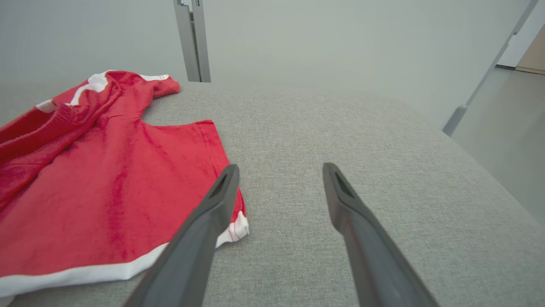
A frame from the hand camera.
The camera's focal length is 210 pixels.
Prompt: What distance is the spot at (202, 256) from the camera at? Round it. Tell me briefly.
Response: From where the picture was taken, the spot at (202, 256) is about 0.07m away.

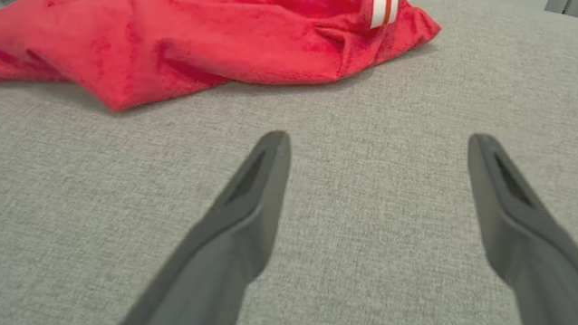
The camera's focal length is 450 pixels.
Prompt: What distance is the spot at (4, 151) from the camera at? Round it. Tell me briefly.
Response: From where the picture was taken, the spot at (4, 151) is about 0.25m away.

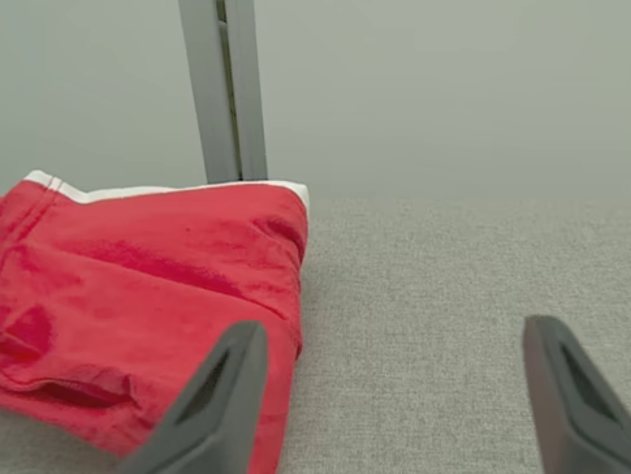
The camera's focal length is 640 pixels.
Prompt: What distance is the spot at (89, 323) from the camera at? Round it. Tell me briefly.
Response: From where the picture was taken, the spot at (89, 323) is about 0.24m away.

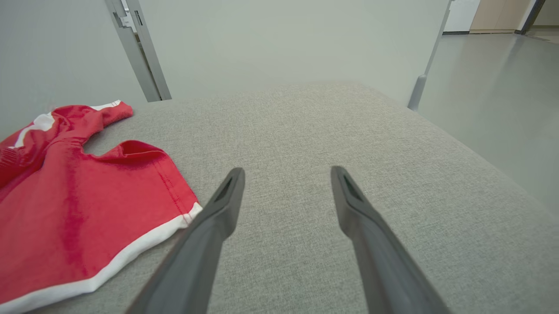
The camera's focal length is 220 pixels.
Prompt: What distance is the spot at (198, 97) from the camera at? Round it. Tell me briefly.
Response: From where the picture was taken, the spot at (198, 97) is about 0.41m away.

